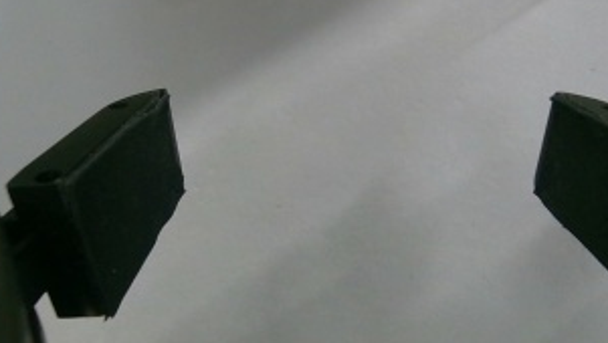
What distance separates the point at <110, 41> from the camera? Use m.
Approx. 0.19 m
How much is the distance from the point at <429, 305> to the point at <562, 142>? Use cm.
Approx. 6 cm
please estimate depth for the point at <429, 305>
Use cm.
Approx. 12 cm
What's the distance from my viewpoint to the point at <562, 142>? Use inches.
Approx. 3 in
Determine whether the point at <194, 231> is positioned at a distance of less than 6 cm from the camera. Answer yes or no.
No
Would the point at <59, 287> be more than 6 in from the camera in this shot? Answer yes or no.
No
